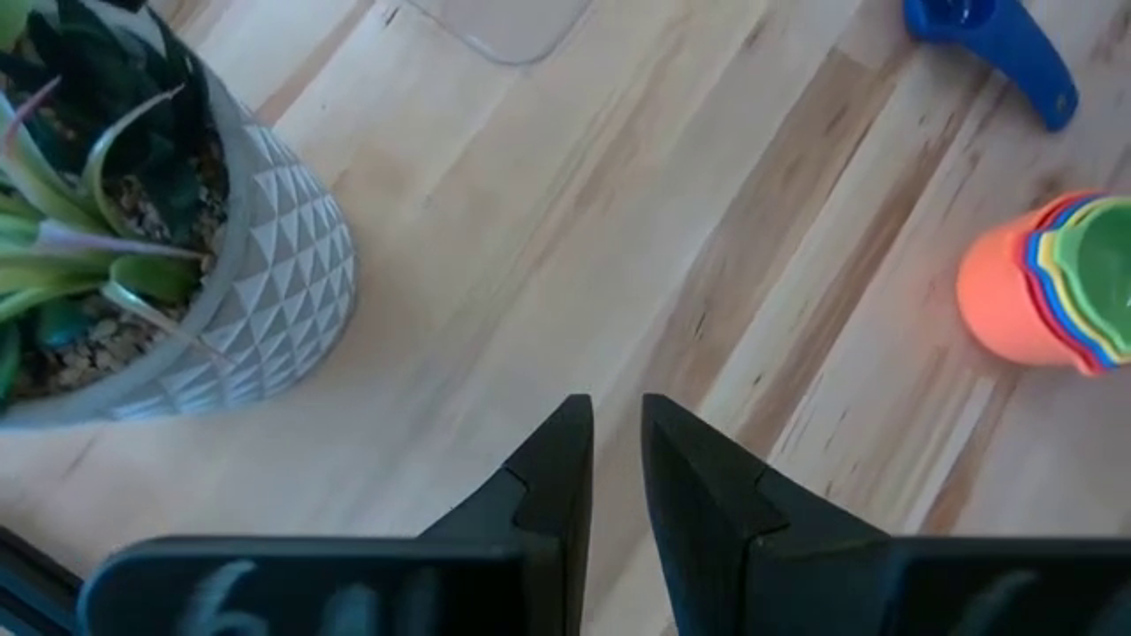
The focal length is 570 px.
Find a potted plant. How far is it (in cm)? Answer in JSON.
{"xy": [179, 246], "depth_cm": 16.4}
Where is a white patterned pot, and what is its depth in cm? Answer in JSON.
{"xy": [269, 311], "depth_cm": 19.6}
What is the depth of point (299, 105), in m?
0.30
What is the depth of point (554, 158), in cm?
30.9
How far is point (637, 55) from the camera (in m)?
0.32
